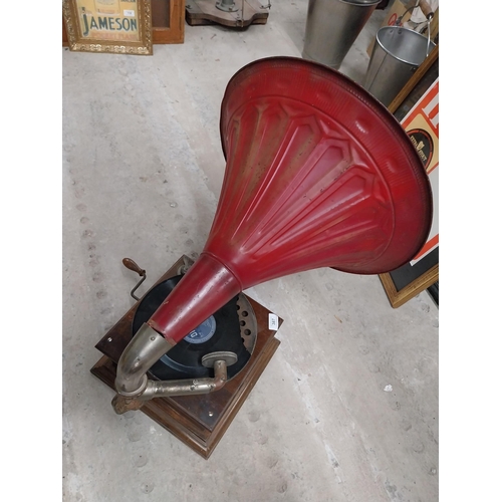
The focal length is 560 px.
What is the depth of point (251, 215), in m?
1.013
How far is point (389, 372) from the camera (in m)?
1.422
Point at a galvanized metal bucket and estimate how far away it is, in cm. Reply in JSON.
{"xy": [395, 61], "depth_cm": 176.2}
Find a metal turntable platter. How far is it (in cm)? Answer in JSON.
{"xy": [203, 336], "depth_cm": 117.1}
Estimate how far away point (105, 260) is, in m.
1.437
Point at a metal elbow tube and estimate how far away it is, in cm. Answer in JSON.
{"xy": [140, 360], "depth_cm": 94.6}
